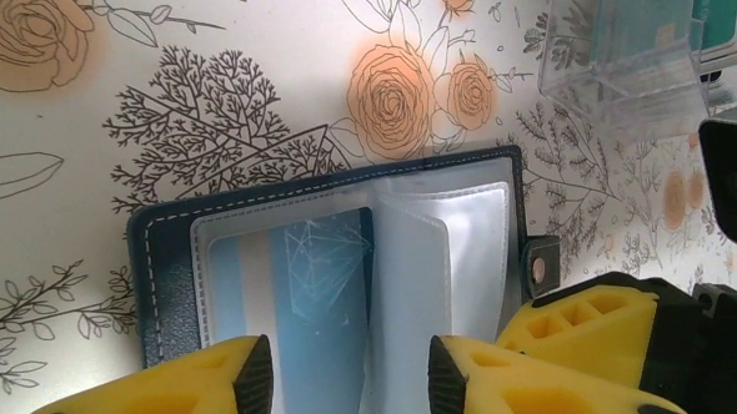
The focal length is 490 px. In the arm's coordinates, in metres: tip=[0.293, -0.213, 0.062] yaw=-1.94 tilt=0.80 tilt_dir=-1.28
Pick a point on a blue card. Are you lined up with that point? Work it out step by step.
Blue card: pixel (312, 279)
Spot straight below the gripper: (243, 311)
Offset right in the picture ≈ 0.024 m
Offset up in the picture ≈ 0.005 m
Picture right, in the arm's axes = (cos(yaw), sin(yaw)) = (cos(-1.94), sin(-1.94)) = (-0.361, -0.933)
Picture up, in the arm's axes = (-sin(yaw), cos(yaw)) = (0.933, -0.361)
Move = offset right × picture right + offset up × picture up = 0.024 × (-0.361, -0.933) + 0.005 × (0.933, -0.361) = (-0.004, -0.024) m
New position = tip + move = (0.293, -0.213) + (-0.004, -0.024) = (0.289, -0.237) m
Length of the move = √((-0.004)² + (-0.024)²) = 0.024 m
Lined up (within 0.02 m)? 0.024 ≥ 0.02, so no
